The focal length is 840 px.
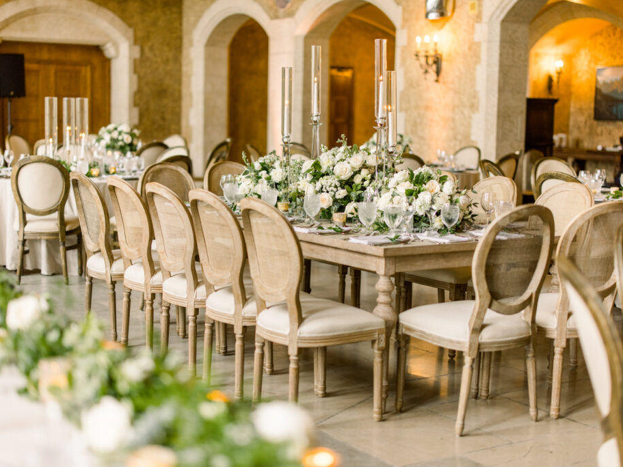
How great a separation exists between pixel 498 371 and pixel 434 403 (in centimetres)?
68

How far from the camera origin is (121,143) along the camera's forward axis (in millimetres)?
8899

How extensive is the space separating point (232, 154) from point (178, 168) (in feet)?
32.6

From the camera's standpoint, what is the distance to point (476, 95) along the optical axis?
31.2 feet

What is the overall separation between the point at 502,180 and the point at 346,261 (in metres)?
1.78

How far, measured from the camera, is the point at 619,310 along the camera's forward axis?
592 centimetres

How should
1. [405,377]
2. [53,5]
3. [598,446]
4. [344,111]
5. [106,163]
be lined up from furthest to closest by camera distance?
1. [344,111]
2. [53,5]
3. [106,163]
4. [405,377]
5. [598,446]

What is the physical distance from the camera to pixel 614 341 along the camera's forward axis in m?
1.96

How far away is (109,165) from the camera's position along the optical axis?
25.7 feet

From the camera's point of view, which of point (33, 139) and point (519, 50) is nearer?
point (519, 50)

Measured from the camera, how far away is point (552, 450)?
10.8 feet

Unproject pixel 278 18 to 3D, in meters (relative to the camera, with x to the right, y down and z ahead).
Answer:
(-0.46, -3.04, 11.92)

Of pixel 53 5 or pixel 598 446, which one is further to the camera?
pixel 53 5

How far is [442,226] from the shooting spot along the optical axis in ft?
12.9

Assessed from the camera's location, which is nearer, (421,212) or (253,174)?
(421,212)

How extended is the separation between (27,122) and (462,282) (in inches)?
417

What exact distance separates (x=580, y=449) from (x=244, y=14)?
35.7 feet

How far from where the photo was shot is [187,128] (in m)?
14.2

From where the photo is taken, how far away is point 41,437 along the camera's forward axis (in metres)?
1.40

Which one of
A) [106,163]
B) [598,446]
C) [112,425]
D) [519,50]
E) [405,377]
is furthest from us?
[519,50]

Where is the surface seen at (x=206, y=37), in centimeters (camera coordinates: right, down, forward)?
(-167, -311, 1340)

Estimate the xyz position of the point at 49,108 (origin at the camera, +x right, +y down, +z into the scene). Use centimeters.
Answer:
(-264, -126, 850)

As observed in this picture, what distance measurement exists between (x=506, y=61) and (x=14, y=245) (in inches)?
217
